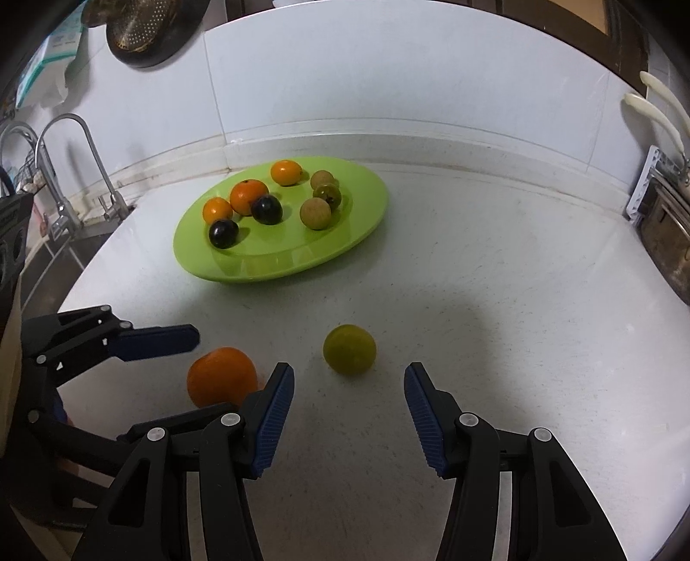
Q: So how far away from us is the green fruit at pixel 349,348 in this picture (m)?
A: 0.138
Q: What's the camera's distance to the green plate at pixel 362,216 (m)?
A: 0.221
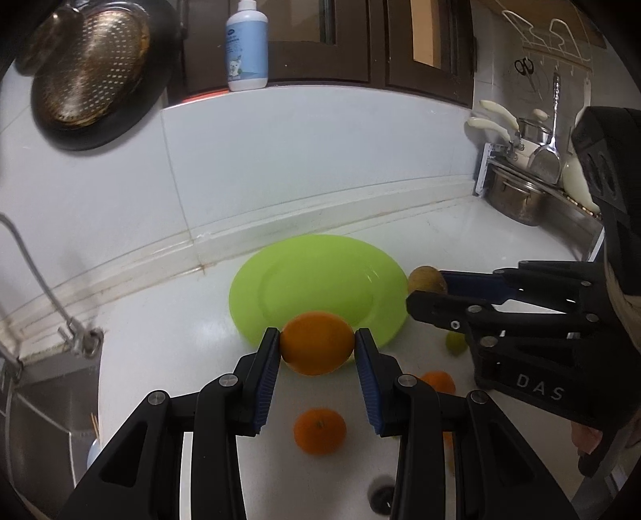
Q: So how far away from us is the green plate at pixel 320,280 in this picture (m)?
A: 0.325
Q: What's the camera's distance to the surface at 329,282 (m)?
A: 0.323
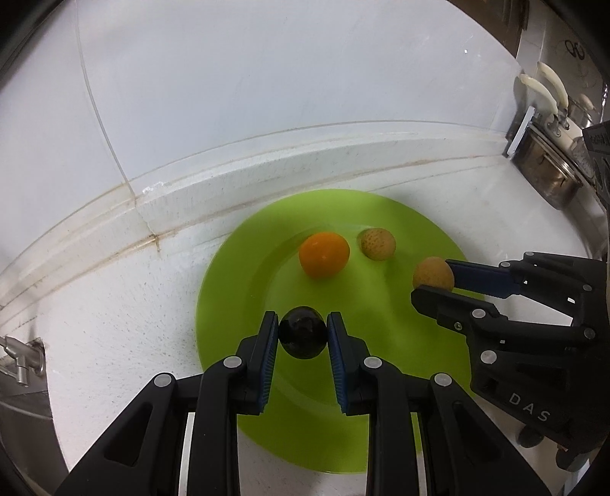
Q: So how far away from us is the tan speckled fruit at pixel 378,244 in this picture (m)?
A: 0.172
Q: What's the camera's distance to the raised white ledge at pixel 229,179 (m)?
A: 0.193
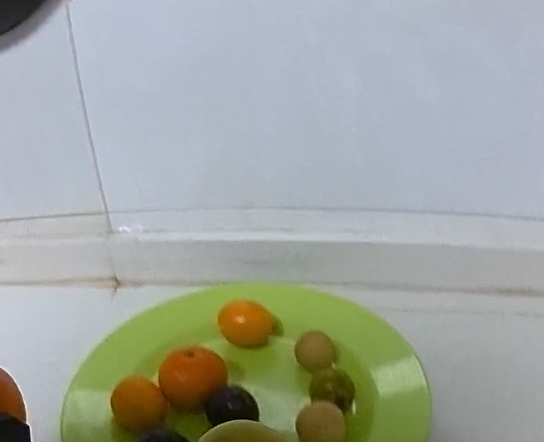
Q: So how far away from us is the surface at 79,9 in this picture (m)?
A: 0.349
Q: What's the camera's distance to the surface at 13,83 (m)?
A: 0.381
